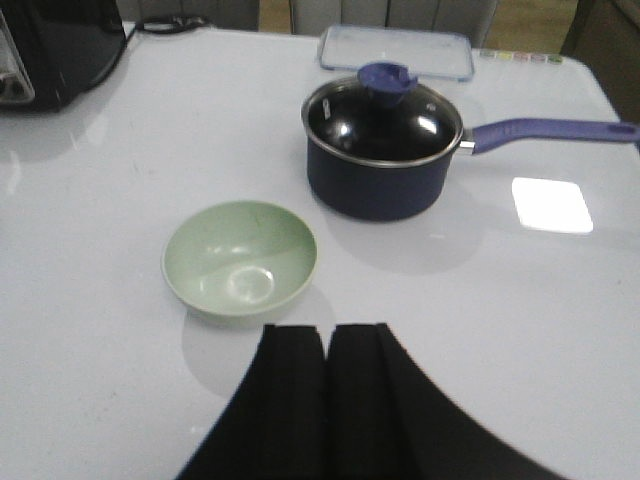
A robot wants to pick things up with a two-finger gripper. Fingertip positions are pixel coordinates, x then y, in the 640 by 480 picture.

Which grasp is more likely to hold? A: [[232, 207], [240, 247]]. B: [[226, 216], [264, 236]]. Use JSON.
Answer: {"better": "A", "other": "slips"}

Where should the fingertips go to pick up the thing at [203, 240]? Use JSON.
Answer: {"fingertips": [[288, 274], [335, 279]]}

